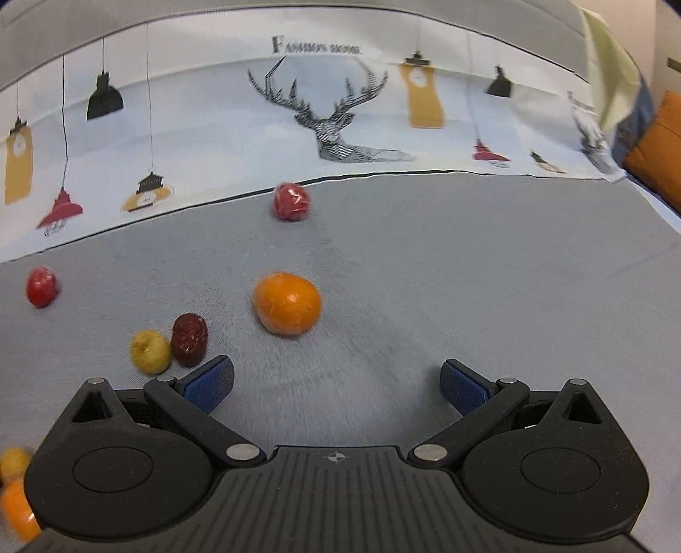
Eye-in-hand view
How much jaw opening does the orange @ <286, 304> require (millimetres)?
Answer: about 42 millimetres
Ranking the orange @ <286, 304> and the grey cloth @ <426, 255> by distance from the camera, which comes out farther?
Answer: the grey cloth
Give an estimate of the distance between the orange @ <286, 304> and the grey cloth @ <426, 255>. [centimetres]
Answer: about 11.9 centimetres
